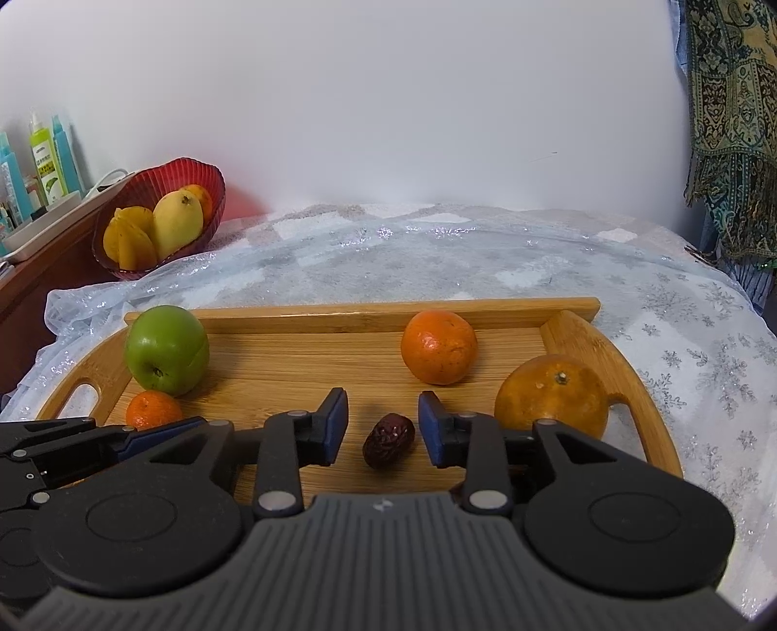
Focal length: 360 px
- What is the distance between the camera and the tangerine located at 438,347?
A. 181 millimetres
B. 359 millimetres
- A.
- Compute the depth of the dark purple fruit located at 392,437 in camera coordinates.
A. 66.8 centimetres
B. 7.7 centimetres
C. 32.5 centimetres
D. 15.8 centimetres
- D.
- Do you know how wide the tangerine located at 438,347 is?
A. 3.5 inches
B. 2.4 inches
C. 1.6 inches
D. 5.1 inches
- C.
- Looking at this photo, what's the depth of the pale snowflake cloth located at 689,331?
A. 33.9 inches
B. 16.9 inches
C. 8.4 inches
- C.
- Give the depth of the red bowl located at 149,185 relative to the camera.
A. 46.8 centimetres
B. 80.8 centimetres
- A.
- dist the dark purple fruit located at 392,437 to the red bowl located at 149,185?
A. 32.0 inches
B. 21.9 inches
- B.
